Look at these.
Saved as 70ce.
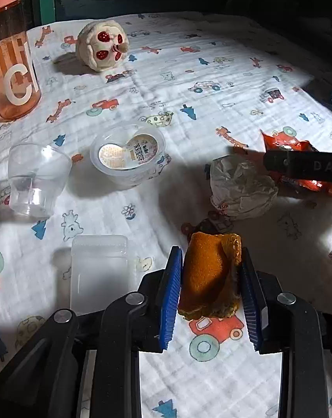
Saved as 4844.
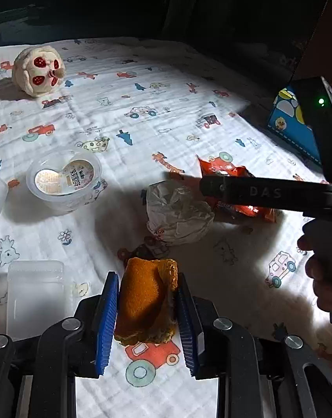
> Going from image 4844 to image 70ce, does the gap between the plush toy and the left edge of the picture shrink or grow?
grow
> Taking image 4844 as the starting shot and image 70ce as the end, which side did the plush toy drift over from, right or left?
left
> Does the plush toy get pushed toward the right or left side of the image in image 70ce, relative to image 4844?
right
